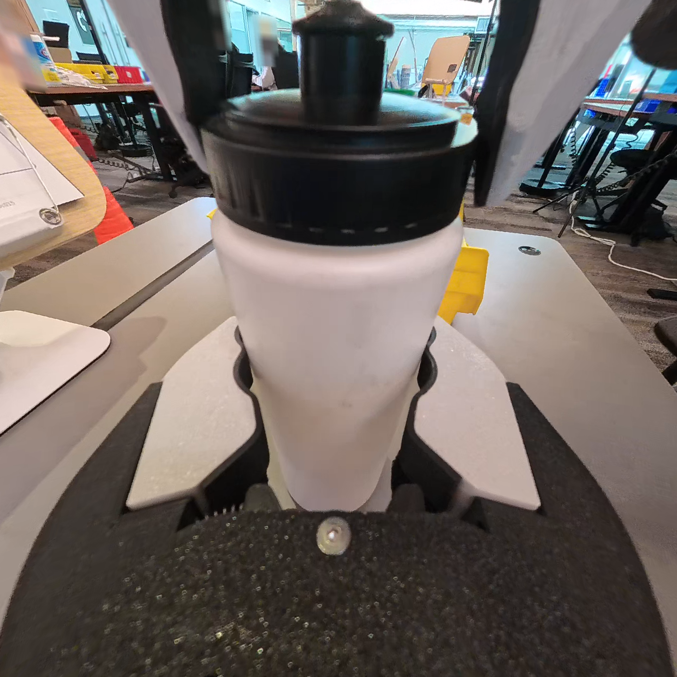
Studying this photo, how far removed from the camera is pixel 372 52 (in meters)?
0.053

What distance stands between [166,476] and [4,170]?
0.285 metres

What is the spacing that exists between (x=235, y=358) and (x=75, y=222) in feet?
0.824

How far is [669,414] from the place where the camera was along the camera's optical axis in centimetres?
25.2

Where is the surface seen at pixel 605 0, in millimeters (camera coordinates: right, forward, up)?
(38, 41, 48)

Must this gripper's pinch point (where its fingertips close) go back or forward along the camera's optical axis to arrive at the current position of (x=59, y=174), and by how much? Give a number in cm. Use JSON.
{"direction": "forward", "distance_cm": 8.6}

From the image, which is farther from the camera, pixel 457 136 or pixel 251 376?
pixel 251 376

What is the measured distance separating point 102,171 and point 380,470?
436.5 cm

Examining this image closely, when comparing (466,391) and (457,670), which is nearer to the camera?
(457,670)

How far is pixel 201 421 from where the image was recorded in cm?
7.5

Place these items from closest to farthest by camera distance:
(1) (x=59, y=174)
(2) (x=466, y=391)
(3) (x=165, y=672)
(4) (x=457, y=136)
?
(3) (x=165, y=672) → (4) (x=457, y=136) → (2) (x=466, y=391) → (1) (x=59, y=174)

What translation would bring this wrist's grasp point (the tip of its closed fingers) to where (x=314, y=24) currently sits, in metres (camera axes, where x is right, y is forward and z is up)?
(-0.003, -0.093, 0.046)

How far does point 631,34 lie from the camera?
0.430 ft

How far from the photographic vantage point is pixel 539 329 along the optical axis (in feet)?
1.097

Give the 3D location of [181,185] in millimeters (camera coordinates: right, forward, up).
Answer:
(-1575, 2848, 1536)

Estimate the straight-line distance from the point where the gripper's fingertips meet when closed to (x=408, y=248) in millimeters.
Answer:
83

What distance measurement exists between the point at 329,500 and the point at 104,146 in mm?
5585

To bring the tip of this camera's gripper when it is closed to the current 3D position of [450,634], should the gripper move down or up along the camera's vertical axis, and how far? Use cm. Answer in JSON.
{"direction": "down", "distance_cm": 5.1}

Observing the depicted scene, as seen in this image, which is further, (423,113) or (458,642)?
(423,113)

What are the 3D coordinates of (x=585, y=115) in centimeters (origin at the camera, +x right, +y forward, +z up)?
(233.4, 268.8, 211.4)

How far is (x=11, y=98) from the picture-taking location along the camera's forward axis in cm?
21.7

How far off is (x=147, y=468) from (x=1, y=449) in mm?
262

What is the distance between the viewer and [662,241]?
7.312 feet

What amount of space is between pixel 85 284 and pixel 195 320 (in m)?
0.183

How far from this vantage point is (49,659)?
40 mm

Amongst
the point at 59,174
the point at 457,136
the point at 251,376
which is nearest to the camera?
the point at 457,136

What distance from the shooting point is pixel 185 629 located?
0.039 m
